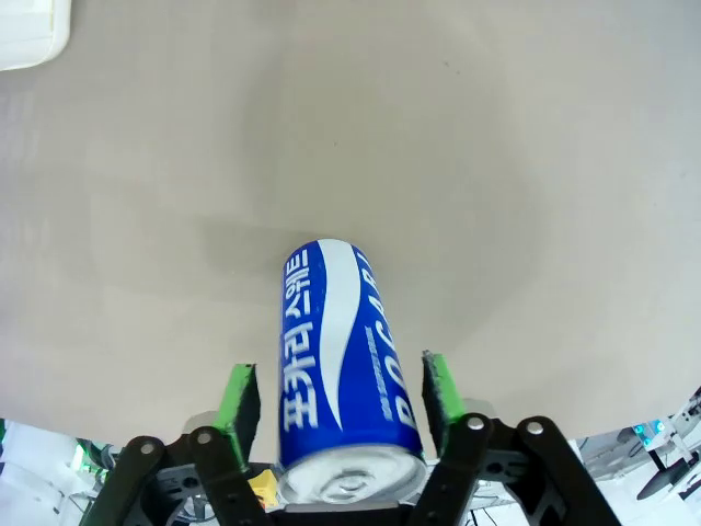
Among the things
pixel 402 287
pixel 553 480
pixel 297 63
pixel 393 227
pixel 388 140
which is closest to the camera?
pixel 553 480

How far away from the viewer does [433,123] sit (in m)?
0.185

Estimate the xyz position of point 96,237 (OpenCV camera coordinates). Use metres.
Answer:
(-0.146, -0.019, 0.193)

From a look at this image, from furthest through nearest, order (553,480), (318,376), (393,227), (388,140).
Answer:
1. (393,227)
2. (388,140)
3. (318,376)
4. (553,480)

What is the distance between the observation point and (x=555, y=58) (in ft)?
0.554

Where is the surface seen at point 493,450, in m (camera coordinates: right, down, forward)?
(0.041, 0.051, 0.098)

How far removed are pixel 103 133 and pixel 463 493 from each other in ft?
0.696

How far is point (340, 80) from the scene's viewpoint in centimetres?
16.8

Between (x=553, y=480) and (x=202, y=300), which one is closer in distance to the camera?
(x=553, y=480)

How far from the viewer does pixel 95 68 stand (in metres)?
0.144

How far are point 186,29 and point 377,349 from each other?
0.530 ft

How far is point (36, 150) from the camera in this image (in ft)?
0.521

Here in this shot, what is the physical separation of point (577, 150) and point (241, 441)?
0.229 m

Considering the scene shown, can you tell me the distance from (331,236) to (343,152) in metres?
0.047

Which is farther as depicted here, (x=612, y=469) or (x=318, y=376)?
(x=612, y=469)

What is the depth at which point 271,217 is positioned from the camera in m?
0.203

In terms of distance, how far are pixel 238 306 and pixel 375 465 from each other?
5.98 inches

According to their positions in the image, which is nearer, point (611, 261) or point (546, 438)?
point (546, 438)

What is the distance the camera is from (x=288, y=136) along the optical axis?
0.180m

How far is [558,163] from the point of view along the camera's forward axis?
0.204 m

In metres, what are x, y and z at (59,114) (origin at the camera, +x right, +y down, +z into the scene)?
(-0.151, -0.081, 0.152)

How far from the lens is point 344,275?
181 mm

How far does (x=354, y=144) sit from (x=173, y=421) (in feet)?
0.851
